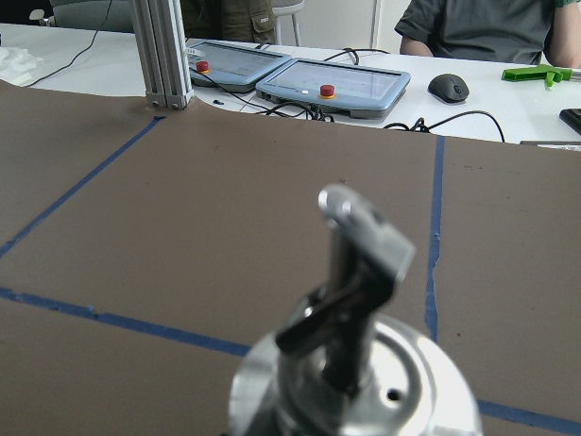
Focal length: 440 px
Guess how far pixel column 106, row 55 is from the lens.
122.2 centimetres
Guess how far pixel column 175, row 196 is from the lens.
48.9 centimetres
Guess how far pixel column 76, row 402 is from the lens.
29.5 centimetres
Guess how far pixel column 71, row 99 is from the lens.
70.9 centimetres
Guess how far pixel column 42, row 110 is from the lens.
67.3 centimetres
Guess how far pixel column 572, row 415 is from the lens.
28.5 centimetres
